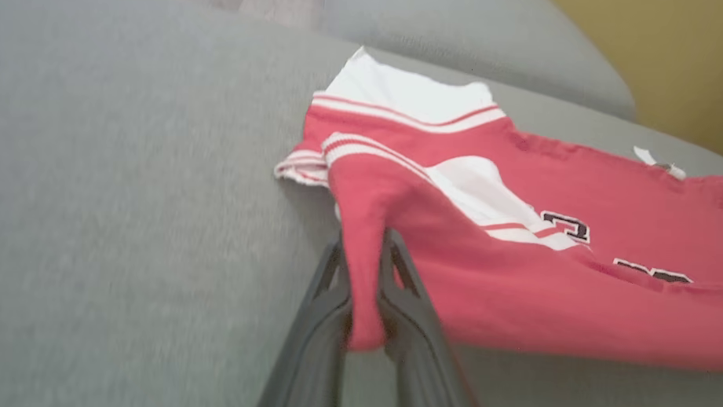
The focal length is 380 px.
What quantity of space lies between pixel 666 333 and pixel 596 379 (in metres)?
0.046

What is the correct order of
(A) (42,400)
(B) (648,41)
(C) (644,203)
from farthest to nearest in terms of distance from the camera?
(B) (648,41) > (C) (644,203) > (A) (42,400)

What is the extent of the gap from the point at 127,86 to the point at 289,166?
124mm

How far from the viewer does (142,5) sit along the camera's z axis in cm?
33.4

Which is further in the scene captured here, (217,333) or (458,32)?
(458,32)

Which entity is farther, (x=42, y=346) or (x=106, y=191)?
(x=106, y=191)

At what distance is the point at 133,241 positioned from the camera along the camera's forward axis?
17.8 cm

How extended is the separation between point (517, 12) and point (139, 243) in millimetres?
760

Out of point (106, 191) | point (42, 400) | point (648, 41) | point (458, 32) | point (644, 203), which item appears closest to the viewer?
point (42, 400)

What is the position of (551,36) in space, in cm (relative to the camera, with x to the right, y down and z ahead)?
(34.5, -30.4, 68.9)

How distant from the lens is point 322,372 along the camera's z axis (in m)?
0.064

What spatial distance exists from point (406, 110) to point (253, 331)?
0.660 ft

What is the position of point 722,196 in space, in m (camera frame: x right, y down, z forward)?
(0.363, -0.008, 0.369)

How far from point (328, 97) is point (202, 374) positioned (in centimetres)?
19.7

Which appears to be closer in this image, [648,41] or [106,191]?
[106,191]

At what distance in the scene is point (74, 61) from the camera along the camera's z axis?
0.252 metres

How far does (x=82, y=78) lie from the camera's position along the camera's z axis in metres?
0.242

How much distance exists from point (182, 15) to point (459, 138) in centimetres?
26.8

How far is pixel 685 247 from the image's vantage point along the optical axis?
0.296 meters

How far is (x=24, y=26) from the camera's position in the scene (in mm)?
268

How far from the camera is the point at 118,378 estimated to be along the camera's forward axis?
14.4 cm

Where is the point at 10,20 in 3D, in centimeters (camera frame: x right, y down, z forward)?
(-25.6, -13.4, 27.0)

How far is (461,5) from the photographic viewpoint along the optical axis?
2.143ft
